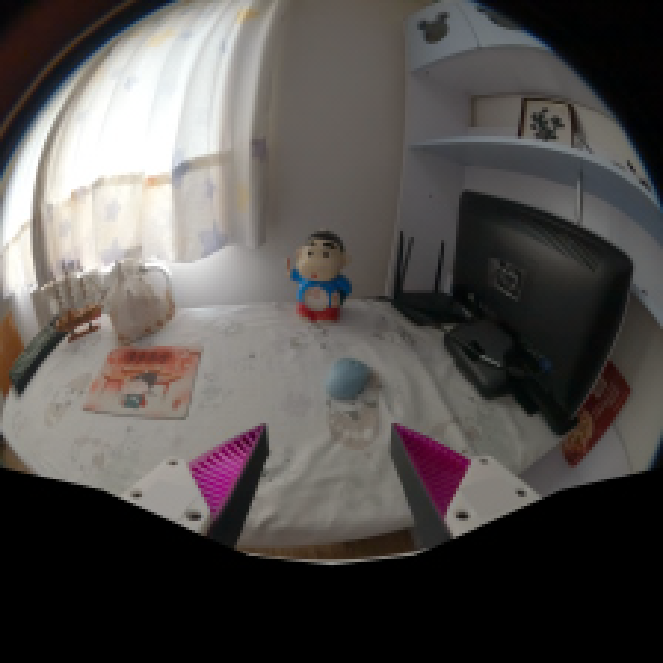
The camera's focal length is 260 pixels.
- The spot at pixel (531, 335) vs the spot at pixel (460, 229): is the first one nearer the camera?
= yes
- Estimate the distance between the camera and the spot at pixel (264, 318). (Unit: mm)
= 641
- Estimate the distance that separates the spot at pixel (480, 244) and the spot at pixel (264, 318). (Unit: mm)
= 548
- The spot at pixel (258, 543) is how far from the camera, in mm?
= 224
- What depth does the camera see the spot at pixel (312, 466) at, in mm?
= 319
- Between the spot at pixel (368, 125) and the spot at pixel (480, 244), which is further from where the shot was taken?
= spot at pixel (368, 125)
